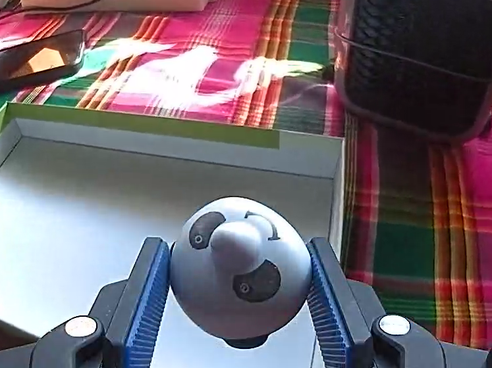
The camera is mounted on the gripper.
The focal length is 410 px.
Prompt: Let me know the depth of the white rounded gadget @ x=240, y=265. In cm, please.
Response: 10.2

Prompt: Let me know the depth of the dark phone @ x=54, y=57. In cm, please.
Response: 35.2

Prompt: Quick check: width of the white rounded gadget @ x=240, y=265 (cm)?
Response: 4.0

